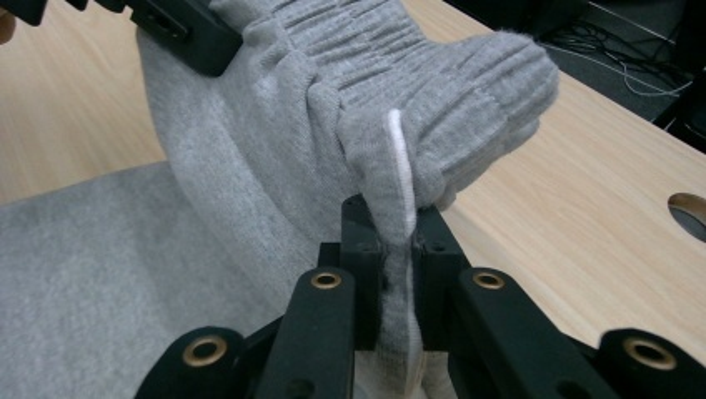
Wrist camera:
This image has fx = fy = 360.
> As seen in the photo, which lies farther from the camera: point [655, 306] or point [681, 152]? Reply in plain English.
Point [681, 152], it's more distant.
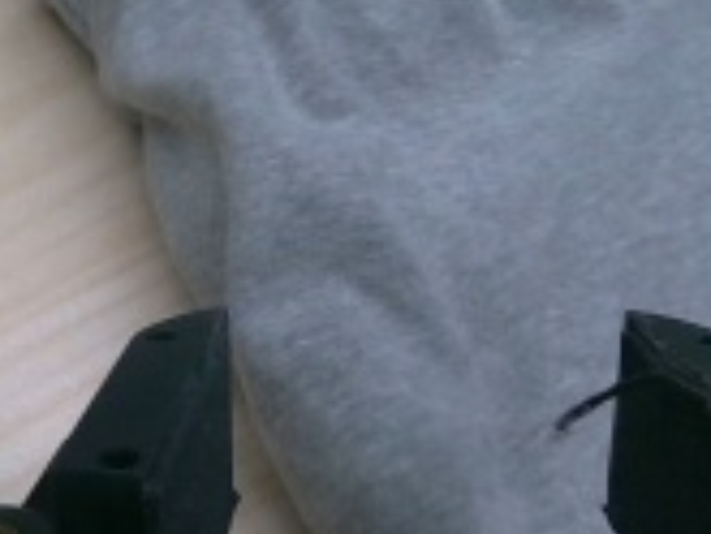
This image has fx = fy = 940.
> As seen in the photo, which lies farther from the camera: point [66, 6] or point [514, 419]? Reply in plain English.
Point [66, 6], it's more distant.
